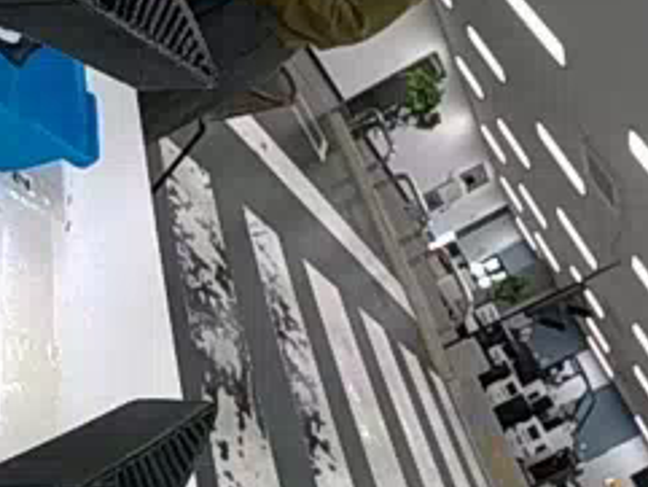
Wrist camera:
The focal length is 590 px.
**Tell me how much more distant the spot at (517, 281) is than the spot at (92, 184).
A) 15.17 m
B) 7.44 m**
B

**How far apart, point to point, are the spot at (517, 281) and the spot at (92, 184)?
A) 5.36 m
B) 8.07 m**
B

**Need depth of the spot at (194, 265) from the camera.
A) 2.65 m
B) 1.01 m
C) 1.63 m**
A

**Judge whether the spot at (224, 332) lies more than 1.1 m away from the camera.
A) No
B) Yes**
B

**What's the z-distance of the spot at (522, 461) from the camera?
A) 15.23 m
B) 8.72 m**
B

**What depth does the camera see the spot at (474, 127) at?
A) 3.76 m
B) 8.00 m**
B

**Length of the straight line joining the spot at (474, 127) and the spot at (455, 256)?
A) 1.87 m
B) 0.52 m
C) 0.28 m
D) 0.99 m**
A

